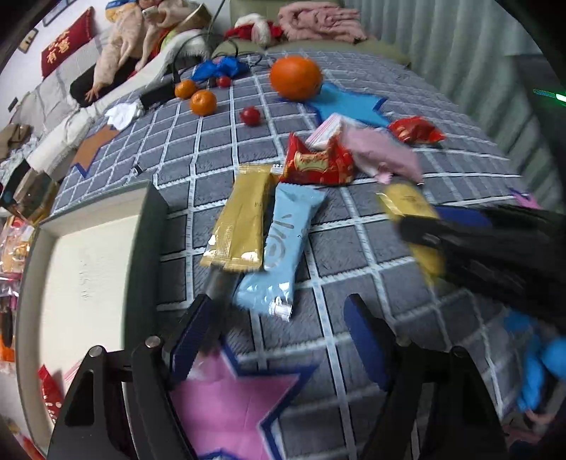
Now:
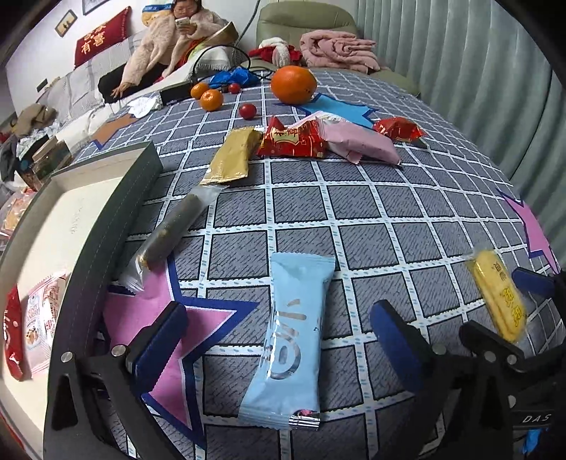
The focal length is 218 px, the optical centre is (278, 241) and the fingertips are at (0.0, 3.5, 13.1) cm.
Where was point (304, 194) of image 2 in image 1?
[341, 237]
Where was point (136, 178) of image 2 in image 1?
[149, 235]
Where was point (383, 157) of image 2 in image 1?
[407, 174]
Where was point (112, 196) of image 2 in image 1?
[133, 266]
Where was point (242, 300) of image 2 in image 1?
[304, 365]
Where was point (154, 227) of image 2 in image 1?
[184, 293]
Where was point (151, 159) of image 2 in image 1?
[155, 203]
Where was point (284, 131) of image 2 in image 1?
[311, 157]
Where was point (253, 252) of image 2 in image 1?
[304, 313]
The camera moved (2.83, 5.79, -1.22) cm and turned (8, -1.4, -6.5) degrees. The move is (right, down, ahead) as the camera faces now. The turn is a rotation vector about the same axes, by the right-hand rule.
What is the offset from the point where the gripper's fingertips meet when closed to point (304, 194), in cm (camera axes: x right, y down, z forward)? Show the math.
Match in image 1: (341, 237)
Lens distortion: small
With the camera's turn undone = (341, 237) rotated by (-8, 1.4, 6.5) degrees = (346, 275)
Shift in y = 275 − 194 = 81 px
Pixels from centre = 275 − 241 = 34 px
Depth = (focal length × move down − pixels from centre × move ahead) / shift = (218 × 5.79 − 34 × (-1.22)) / 81 = (1262.22 − (-41.48)) / 81 = 1303.7 / 81 = 16.1 cm
Right of the camera = (x − centre x) × depth / focal length = (304 − 278) × 16.1 / 218 = 1.9 cm
Down from the camera = (y − centre y) × depth / focal length = (194 − 241) × 16.1 / 218 = -3.5 cm
From the fingertips = (right, down, depth) − fingertips = (1.9, -3.5, 16.1) − (0.0, 3.5, 13.1) = (1.9, -7.0, 3.0) cm
Between the fingers? no
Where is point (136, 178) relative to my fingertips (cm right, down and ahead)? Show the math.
Match in image 1: (149, 235)
Lens distortion: too large to triangulate
Depth ≈ 14.8 cm
Right of the camera ≈ -11.8 cm
Down from the camera ≈ -5.3 cm
From the fingertips = (right, down, depth) − fingertips = (-11.8, -5.3, 14.8) − (0.0, 3.5, 13.1) = (-11.8, -8.8, 1.7) cm
Between the fingers? no
